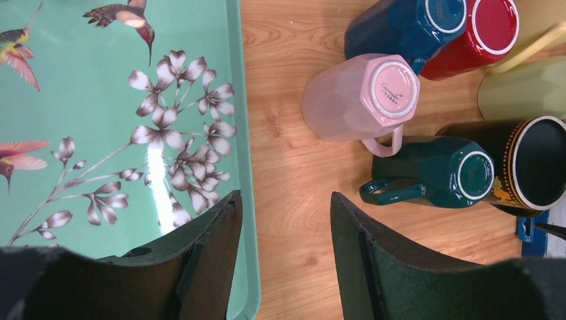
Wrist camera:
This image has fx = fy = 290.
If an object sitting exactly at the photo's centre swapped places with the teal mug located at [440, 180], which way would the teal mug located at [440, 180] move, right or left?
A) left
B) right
A
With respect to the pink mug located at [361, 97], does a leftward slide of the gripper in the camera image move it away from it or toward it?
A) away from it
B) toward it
A
